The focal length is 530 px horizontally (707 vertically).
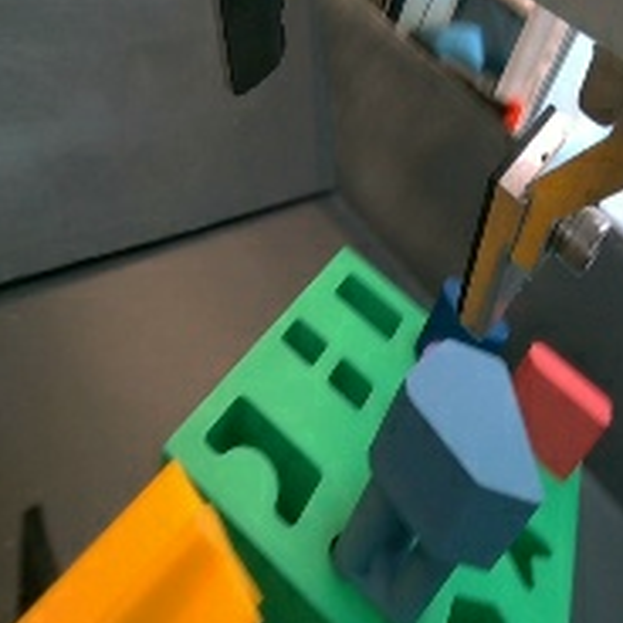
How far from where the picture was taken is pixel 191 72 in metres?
0.47

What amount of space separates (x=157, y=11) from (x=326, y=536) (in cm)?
36.0

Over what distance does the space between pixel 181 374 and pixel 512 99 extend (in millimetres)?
401

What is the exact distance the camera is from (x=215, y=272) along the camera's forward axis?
17.96 inches

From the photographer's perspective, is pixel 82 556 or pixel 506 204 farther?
pixel 82 556

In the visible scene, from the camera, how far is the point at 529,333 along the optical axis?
50.4 centimetres

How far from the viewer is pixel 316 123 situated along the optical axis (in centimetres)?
59.2

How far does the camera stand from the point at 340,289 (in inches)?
17.48

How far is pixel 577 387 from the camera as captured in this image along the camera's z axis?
0.37 meters

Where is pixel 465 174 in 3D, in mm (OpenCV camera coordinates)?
(156, -104, 525)

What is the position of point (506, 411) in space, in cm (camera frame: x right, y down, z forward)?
(8.8, 3.4, 23.6)

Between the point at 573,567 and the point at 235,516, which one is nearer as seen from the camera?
the point at 235,516

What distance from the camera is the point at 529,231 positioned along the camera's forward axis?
0.12m

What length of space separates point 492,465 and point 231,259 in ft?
1.01

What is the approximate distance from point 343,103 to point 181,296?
279 millimetres

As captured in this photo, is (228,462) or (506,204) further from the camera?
(228,462)

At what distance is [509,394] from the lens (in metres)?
0.24

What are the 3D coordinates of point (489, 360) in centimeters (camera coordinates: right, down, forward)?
(8.6, 1.8, 25.4)

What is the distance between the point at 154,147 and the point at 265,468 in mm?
247

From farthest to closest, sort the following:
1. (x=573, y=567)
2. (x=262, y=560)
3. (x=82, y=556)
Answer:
1. (x=573, y=567)
2. (x=262, y=560)
3. (x=82, y=556)

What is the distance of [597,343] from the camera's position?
0.47 metres

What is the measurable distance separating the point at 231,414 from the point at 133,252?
0.16 m

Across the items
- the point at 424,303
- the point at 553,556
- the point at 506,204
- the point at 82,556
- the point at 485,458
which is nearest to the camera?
the point at 506,204
